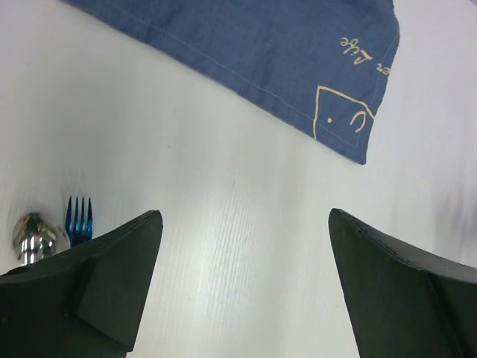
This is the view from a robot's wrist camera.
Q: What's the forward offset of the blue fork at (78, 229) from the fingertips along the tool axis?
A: 5.6 cm
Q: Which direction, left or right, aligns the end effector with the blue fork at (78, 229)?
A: left
